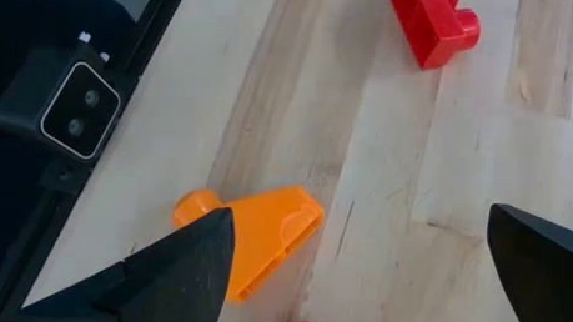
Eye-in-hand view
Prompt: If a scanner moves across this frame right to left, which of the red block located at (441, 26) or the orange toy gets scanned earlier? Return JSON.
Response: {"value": "the red block"}

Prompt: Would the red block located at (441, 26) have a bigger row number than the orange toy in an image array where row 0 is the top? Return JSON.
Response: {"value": "no"}

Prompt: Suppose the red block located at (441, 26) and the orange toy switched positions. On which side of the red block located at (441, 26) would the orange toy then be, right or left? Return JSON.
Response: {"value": "right"}

